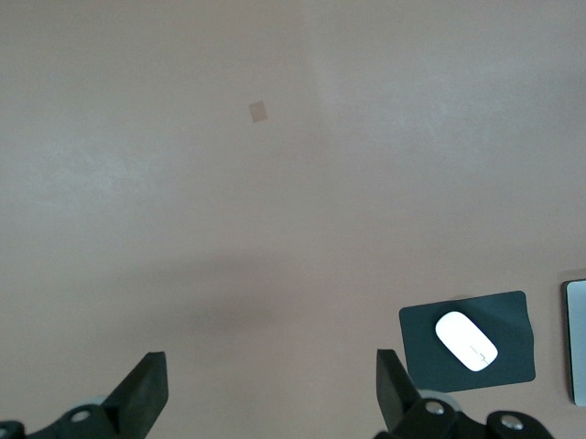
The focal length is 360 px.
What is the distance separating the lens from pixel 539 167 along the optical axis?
1.796 feet

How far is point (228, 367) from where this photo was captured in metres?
0.62

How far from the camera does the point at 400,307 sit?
589 millimetres

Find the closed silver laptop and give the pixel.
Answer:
[577, 340]

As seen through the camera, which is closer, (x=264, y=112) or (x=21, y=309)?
(x=264, y=112)

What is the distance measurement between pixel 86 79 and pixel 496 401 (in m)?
0.87

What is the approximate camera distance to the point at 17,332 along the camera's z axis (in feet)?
2.09

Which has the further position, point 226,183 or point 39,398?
point 39,398

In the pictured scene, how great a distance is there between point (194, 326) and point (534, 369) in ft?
1.90

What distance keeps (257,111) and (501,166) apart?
0.39m

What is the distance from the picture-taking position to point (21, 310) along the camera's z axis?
0.63 meters

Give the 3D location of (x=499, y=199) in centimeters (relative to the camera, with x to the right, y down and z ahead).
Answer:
(32.2, -3.7, 55.7)

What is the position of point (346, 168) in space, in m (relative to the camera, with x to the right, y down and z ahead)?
(0.081, -0.087, 0.566)

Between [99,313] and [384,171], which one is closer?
[384,171]

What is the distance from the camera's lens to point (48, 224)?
609mm

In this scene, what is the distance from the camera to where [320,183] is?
572 millimetres

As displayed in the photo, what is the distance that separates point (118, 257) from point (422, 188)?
1.711 feet

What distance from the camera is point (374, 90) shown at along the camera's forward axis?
54.8cm
